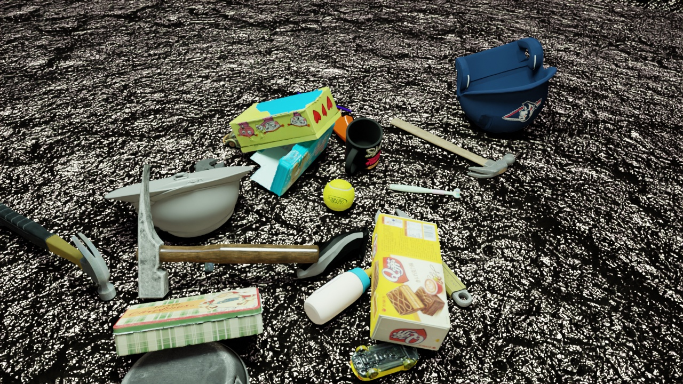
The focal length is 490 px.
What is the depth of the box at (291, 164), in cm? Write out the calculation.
Edges: (332, 125), (270, 191)
Actual size ≈ 20.5 cm
Size in the image = √((332 - 270)² + (191 - 125)²) = 91 px
Depth = focal length · actual size / size in the image = 490 · 20.5 / 91 = 110.4 cm
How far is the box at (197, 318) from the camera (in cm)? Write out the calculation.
Edges: (113, 332), (261, 309)
Actual size ≈ 22.5 cm
Size in the image = √((261 - 113)² + (332 - 309)²) = 150 px
Depth = focal length · actual size / size in the image = 490 · 22.5 / 150 = 73.5 cm
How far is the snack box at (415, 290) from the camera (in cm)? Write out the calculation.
Edges: (412, 218), (412, 346)
Actual size ≈ 21.1 cm
Size in the image = 346 - 218 = 128 px
Depth = focal length · actual size / size in the image = 490 · 21.1 / 128 = 80.8 cm
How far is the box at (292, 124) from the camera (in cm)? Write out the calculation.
Edges: (233, 133), (338, 109)
Actual size ≈ 24.1 cm
Size in the image = √((338 - 233)² + (133 - 109)²) = 108 px
Depth = focal length · actual size / size in the image = 490 · 24.1 / 108 = 109.3 cm
